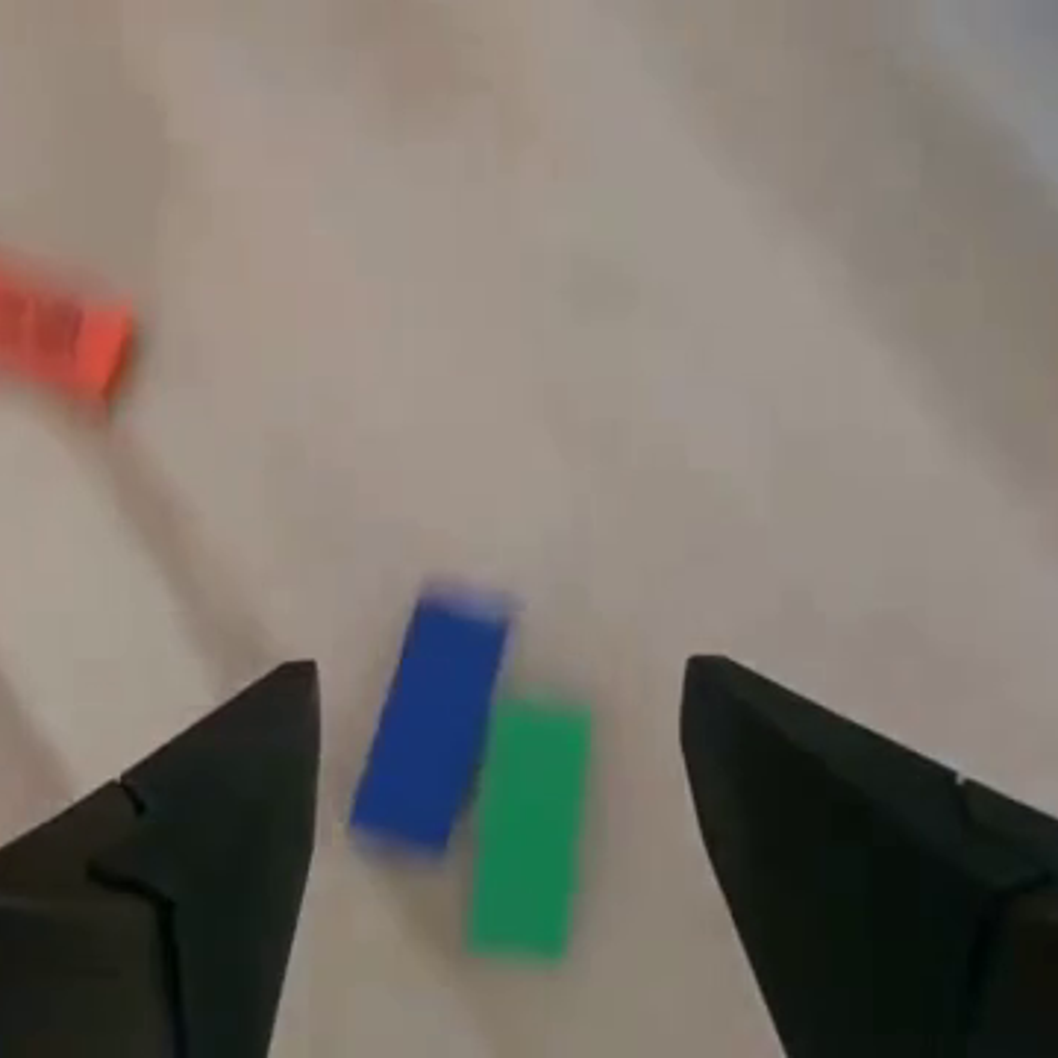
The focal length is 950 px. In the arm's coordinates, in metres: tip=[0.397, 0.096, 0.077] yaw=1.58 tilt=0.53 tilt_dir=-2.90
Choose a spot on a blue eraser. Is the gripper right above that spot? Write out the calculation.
Blue eraser: pixel (433, 730)
Where the gripper would land: (512, 690)
Offset right in the image ≈ -0.015 m
Offset up in the image ≈ -0.008 m
Image right, in the arm's axes = (cos(yaw), sin(yaw)) = (cos(1.58), sin(1.58)) = (-0.009, 1.000)
Image up, in the arm's axes = (-sin(yaw), cos(yaw)) = (-1.000, -0.009)
Move = offset right * image right + offset up * image up = -0.015 * (-0.009, 1.000) + (-0.008) * (-1.000, -0.009) = (0.008, -0.015) m
Goal = tip + move = (0.397, 0.096) + (0.008, -0.015) = (0.405, 0.081) m
Length of the move = sqrt(0.008^2 + (-0.015)^2) = 0.017 m
Lined up (within 0.02 m)? 0.017 < 0.02, so yes
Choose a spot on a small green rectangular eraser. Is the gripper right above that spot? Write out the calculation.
Small green rectangular eraser: pixel (530, 812)
Where the gripper would land: (512, 690)
Offset right in the image ≈ 0.003 m
Offset up in the image ≈ -0.023 m
Image right, in the arm's axes = (cos(yaw), sin(yaw)) = (cos(1.58), sin(1.58)) = (-0.009, 1.000)
Image up, in the arm's axes = (-sin(yaw), cos(yaw)) = (-1.000, -0.009)
Move = offset right * image right + offset up * image up = 0.003 * (-0.009, 1.000) + (-0.023) * (-1.000, -0.009) = (0.023, 0.003) m
Goal = tip + move = (0.397, 0.096) + (0.023, 0.003) = (0.420, 0.099) m
Length of the move = sqrt(0.023^2 + 0.003^2) = 0.023 m
Lined up (within 0.02 m)? 0.023 >= 0.02, so no
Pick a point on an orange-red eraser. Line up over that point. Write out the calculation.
Orange-red eraser: pixel (27, 327)
Where the gripper would land: (512, 690)
Offset right in the image ≈ -0.103 m
Offset up in the image ≈ 0.077 m
Image right, in the arm's axes = (cos(yaw), sin(yaw)) = (cos(1.58), sin(1.58)) = (-0.009, 1.000)
Image up, in the arm's axes = (-sin(yaw), cos(yaw)) = (-1.000, -0.009)
Move = offset right * image right + offset up * image up = -0.103 * (-0.009, 1.000) + 0.077 * (-1.000, -0.009) = (-0.076, -0.104) m
Goal = tip + move = (0.397, 0.096) + (-0.076, -0.104) = (0.321, -0.008) m
Length of the move = sqrt((-0.076)^2 + (-0.104)^2) = 0.129 m
Lined up already (within 0.02 m)? 0.129 >= 0.02, so no
